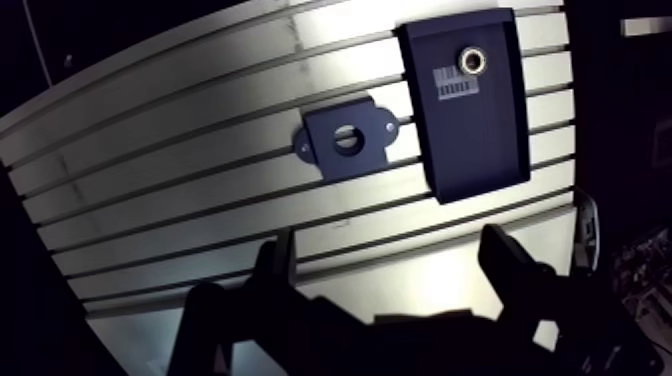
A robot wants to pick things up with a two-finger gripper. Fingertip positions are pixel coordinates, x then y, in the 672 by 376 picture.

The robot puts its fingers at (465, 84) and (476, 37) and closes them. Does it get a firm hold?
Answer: Yes

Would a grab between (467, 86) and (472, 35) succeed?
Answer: Yes

